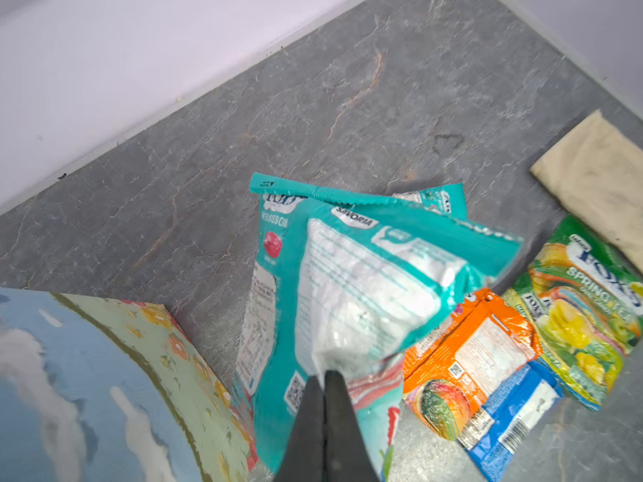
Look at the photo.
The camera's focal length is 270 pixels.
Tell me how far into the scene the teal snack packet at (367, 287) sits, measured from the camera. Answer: 9.3 centimetres
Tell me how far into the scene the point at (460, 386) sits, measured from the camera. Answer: 27.9 centimetres
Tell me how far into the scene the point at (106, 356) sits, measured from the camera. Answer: 19.0 centimetres
